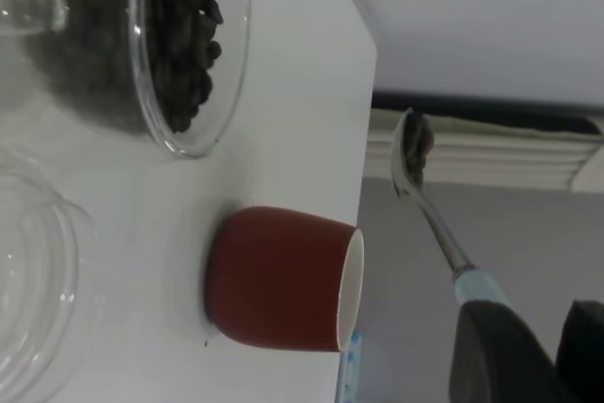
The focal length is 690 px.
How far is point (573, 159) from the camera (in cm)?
134.8
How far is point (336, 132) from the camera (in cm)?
76.2
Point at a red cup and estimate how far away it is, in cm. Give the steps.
Location: (284, 271)
Edges: (272, 347), (295, 211)
Apparent size = sqrt((295 - 272)**2 + (347 - 211)**2) = 138 px
Physical size ~ 8.7 cm
Distance = focal length * physical size / apparent size = 690 * 8.7 / 138 = 43.5 cm
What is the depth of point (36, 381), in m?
0.281
